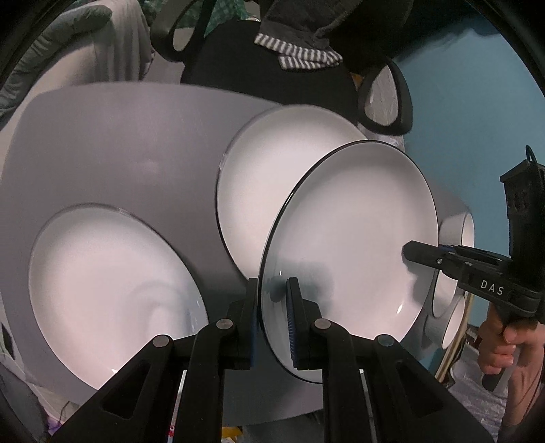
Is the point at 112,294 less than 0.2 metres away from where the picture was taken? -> yes
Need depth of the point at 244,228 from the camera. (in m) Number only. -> 0.153
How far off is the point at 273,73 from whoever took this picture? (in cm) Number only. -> 40.9
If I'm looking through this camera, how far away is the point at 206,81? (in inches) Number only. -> 14.0
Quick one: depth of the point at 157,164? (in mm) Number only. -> 148
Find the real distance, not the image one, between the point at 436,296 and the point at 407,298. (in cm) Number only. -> 12.5
